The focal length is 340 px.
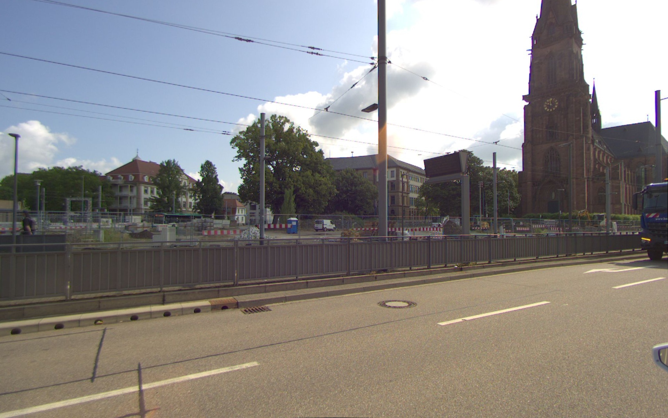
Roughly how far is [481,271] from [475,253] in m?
0.99

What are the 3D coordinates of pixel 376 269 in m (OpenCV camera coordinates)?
(1.10, 1.54, 9.49)

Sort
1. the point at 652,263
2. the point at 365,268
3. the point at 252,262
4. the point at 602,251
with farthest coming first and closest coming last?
the point at 602,251
the point at 652,263
the point at 365,268
the point at 252,262

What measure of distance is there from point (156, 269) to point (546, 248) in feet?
44.9

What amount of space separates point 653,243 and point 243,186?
59.8m

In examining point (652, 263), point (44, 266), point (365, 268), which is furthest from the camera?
point (652, 263)

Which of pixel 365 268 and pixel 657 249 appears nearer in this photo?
pixel 365 268

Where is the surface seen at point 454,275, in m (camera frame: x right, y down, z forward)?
(3.42, 1.78, 9.93)

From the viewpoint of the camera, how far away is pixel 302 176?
63051 mm

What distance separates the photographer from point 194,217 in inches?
2928

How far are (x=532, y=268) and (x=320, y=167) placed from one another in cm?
6261

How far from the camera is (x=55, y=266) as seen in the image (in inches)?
228

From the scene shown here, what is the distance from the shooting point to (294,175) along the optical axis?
62.2 metres

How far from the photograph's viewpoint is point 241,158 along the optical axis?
63.4m

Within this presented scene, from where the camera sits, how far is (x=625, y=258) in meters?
14.6

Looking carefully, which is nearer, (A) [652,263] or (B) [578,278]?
(B) [578,278]

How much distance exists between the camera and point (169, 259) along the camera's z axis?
6683 millimetres

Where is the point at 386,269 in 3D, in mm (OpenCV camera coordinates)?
(1376, 1518, 9438)

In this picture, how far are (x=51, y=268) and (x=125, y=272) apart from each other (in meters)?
1.07

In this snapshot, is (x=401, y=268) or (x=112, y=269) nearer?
(x=112, y=269)

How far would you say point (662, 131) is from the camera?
20.4m

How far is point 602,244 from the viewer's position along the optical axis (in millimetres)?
16074

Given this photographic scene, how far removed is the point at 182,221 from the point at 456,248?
68.5 meters
